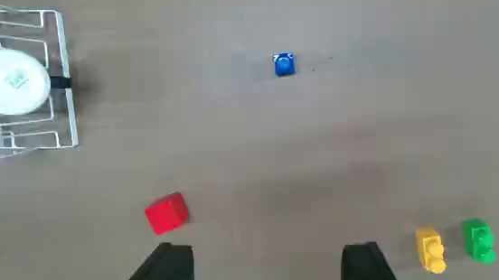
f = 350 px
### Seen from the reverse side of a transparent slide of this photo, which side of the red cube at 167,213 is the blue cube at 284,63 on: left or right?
left

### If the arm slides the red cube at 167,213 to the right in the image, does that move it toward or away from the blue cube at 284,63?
toward

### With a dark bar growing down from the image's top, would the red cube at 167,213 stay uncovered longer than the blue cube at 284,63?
yes

